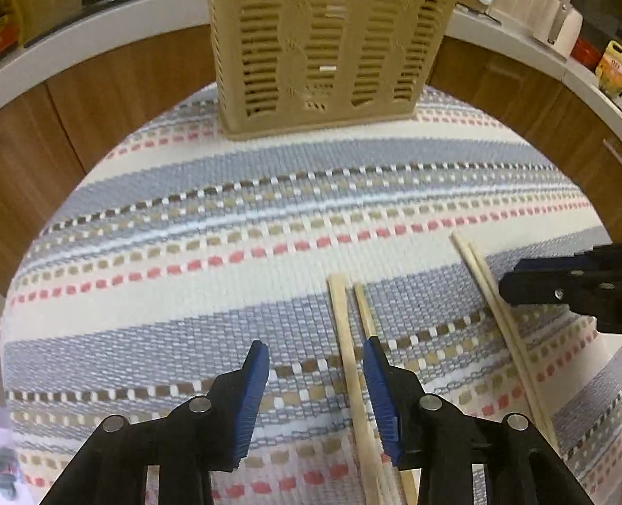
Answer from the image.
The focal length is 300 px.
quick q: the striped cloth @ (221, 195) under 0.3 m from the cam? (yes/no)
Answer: Yes
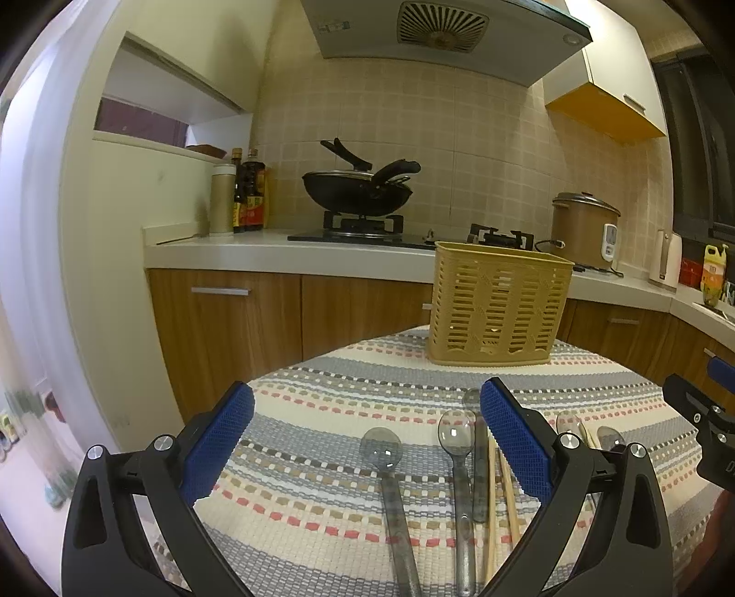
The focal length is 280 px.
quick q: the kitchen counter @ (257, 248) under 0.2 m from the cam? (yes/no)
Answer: No
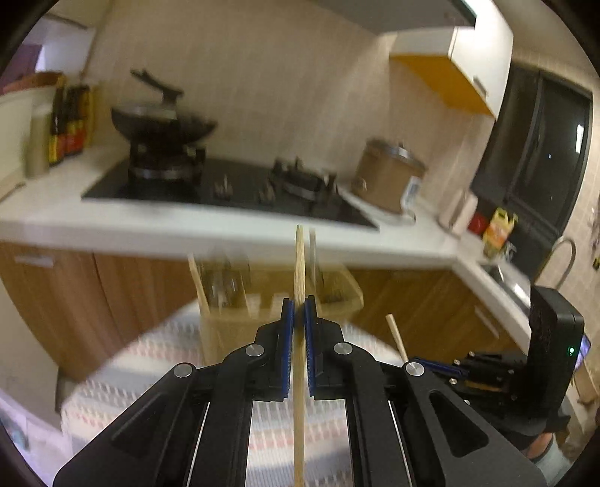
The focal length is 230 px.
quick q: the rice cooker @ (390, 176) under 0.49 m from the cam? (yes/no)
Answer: No
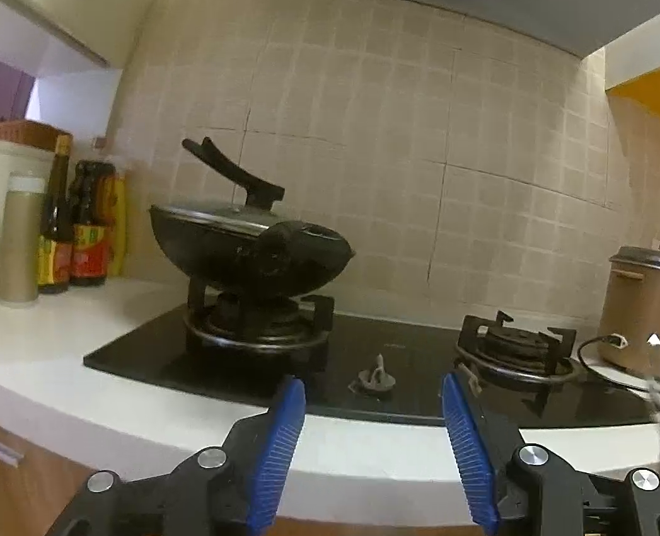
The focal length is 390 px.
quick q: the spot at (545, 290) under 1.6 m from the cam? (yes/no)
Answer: Yes
